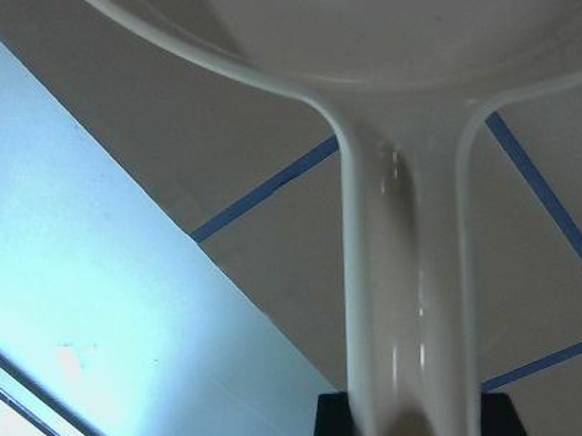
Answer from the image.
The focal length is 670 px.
1. distance camera the point at <13, 145>
Measure in mm.
1423 mm
2. Quick one: the point at <497, 352> or the point at <188, 393>, which is farther out from the camera?
the point at <188, 393>
3. distance camera the point at <425, 244>
Measure in mm.
144 mm
4. If I'm looking through this camera, how far away is the point at <45, 357>? Measure in mm.
1765 mm
5. Quick one: depth of the point at <288, 132>? Measure in mm.
448 mm
6. what is distance of the point at <419, 428> to the camera
Measure in mm.
138 mm
